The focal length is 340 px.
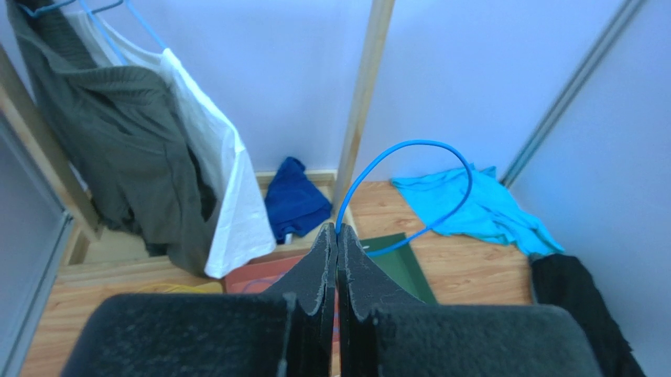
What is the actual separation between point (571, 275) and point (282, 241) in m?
0.659

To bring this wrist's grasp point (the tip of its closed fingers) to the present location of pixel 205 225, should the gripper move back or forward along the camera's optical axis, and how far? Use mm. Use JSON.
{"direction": "forward", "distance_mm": 344}

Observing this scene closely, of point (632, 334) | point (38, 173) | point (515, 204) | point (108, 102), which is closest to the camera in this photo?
point (108, 102)

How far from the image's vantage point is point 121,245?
69.5 cm

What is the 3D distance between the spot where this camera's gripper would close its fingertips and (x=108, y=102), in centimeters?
44.2

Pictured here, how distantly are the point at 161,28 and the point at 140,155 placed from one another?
26.4cm

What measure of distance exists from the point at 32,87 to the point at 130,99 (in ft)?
0.760

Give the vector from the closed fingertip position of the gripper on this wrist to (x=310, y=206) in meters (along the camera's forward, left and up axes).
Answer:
(0.644, 0.068, -0.016)

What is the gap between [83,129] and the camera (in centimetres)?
47.1

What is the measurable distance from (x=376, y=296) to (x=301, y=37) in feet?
2.083

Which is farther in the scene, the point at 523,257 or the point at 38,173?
the point at 523,257

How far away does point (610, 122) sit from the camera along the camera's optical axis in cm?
76.9

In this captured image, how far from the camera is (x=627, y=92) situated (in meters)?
0.732

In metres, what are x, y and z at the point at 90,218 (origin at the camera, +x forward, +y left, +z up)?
(0.660, 0.490, -0.053)

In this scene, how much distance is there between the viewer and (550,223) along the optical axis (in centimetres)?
94.3

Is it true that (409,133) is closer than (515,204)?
Yes

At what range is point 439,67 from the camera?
737 millimetres

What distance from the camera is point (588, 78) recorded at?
81.6 cm

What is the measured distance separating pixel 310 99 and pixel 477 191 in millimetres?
548

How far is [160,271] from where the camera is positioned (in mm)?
650

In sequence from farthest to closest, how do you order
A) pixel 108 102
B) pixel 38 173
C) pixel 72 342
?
pixel 38 173 > pixel 72 342 > pixel 108 102

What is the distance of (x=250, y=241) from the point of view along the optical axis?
531mm

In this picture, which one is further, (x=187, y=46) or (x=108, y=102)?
(x=187, y=46)

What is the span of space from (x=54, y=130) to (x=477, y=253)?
0.892 m

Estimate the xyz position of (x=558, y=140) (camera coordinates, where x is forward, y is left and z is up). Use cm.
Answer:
(90.5, -58.4, 13.9)

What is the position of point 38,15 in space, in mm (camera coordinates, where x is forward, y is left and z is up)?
(471, 422, 245)

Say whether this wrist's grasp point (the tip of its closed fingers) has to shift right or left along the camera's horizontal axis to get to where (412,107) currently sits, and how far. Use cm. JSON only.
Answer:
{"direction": "right", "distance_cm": 17.0}
